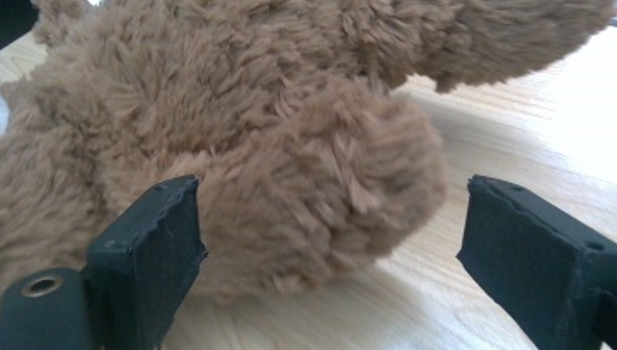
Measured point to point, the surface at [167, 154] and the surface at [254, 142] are 4.2 centimeters apart.
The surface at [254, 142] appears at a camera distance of 11.8 centimeters.
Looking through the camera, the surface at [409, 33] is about 13.6 centimeters away.
